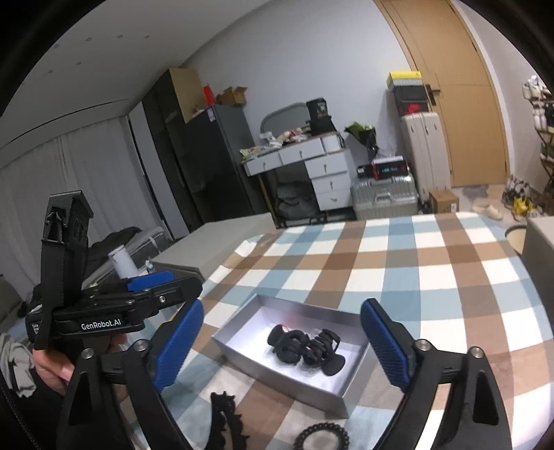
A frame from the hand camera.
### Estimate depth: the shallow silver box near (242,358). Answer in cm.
20.9 centimeters

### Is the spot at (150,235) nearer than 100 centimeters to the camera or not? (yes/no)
no

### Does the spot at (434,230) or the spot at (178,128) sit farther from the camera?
the spot at (178,128)

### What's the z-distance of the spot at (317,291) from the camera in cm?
36.6 centimeters

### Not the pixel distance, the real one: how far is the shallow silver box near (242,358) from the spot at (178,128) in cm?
269.6 centimeters

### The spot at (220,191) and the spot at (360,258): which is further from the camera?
the spot at (220,191)

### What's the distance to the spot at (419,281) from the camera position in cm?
28.7 centimeters

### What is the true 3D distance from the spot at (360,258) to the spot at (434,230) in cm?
19.3 centimeters

